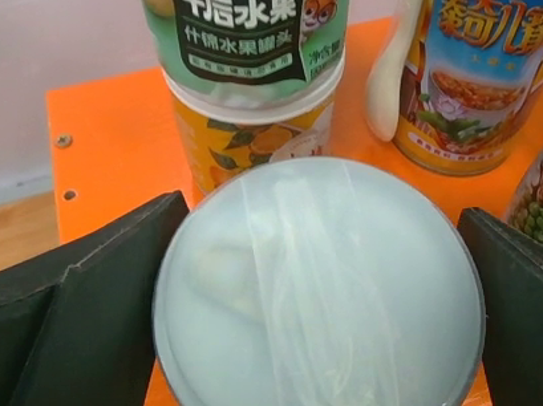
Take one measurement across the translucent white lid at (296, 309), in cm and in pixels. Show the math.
True size ≈ 7.3 cm
Edge pixels: (154, 309), (482, 309)
Size in pixels = 482 − 154 = 328 px
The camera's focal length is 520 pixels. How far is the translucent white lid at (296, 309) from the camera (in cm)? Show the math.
Distance = focal length × true size ÷ size in pixels = 520 × 7.3 ÷ 328 = 11.6 cm
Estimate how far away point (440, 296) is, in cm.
11.4
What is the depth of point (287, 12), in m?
0.138
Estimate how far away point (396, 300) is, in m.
0.113
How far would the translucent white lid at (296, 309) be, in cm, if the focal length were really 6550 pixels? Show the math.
Distance = focal length × true size ÷ size in pixels = 6550 × 7.3 ÷ 328 = 145.8 cm
